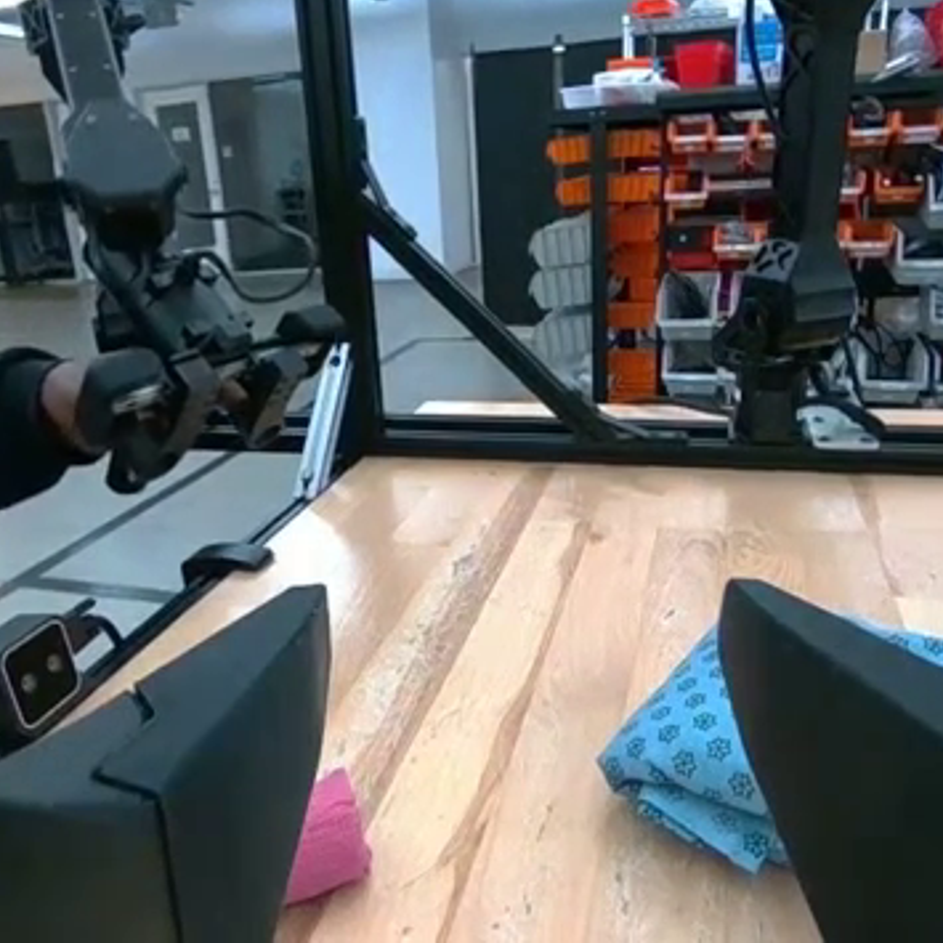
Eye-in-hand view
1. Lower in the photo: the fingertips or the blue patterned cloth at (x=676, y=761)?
the blue patterned cloth at (x=676, y=761)
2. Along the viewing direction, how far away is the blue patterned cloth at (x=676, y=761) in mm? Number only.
321
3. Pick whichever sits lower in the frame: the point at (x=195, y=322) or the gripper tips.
the gripper tips
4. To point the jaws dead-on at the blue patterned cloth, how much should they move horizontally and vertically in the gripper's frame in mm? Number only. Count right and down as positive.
[+78, +160]
